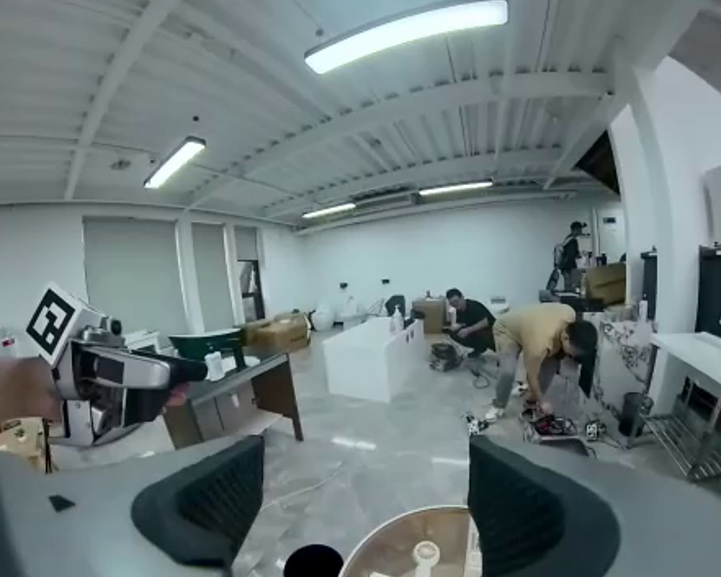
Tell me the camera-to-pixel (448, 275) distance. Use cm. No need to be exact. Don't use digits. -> five hundred fourteen centimetres
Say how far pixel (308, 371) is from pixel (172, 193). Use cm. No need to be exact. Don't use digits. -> three hundred sixty centimetres
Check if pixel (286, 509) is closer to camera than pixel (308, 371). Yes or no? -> yes
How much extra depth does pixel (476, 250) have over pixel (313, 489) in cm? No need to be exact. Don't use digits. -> three hundred sixty-seven centimetres
